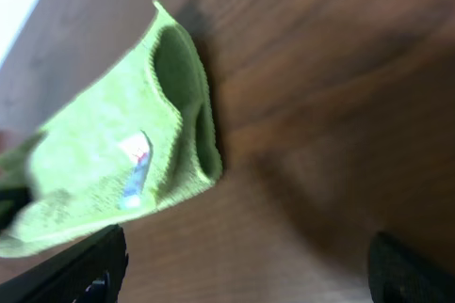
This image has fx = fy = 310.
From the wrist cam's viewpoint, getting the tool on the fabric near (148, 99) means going up.
